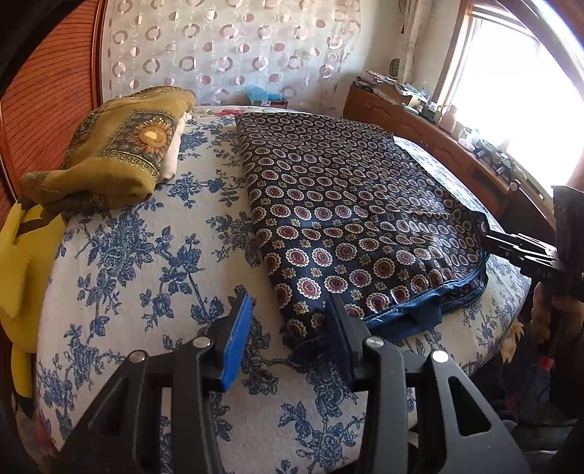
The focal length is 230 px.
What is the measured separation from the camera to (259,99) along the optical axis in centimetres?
156.5

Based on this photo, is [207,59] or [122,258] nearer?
[122,258]

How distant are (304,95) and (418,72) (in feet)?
3.709

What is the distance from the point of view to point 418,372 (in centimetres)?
6.0

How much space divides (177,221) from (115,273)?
0.216ft

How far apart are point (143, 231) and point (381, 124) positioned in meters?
1.927

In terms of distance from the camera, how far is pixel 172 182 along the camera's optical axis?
194 millimetres

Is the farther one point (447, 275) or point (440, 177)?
point (440, 177)

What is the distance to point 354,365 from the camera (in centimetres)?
6.7

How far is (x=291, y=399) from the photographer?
97mm

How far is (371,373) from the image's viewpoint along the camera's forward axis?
63 millimetres

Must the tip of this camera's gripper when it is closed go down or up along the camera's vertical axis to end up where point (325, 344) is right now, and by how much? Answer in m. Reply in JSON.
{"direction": "down", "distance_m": 0.021}

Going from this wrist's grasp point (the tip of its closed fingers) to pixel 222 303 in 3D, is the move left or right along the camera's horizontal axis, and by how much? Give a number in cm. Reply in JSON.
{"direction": "left", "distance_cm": 4.0}

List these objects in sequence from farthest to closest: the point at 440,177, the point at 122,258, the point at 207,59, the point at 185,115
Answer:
the point at 207,59
the point at 440,177
the point at 185,115
the point at 122,258

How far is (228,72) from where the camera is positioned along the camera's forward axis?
1.416 meters

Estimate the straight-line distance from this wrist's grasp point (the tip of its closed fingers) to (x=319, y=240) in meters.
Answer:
0.050

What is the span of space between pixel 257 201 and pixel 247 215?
16 millimetres

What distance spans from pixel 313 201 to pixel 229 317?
12.9 cm

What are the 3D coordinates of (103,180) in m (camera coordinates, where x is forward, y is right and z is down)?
(0.129, -0.149, -0.049)

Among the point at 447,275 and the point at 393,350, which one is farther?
the point at 447,275

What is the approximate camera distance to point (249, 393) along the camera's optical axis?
0.314ft

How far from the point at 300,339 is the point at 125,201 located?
174mm

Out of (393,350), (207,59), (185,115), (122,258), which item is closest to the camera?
(393,350)

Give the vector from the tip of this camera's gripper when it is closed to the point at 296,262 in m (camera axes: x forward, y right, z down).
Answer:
(0.010, 0.005, -0.022)

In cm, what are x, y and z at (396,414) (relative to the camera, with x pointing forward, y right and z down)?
(4.1, 2.8, 4.6)

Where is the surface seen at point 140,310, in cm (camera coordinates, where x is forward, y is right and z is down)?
(10.7, -8.8, 4.1)

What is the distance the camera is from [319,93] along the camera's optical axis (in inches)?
69.36
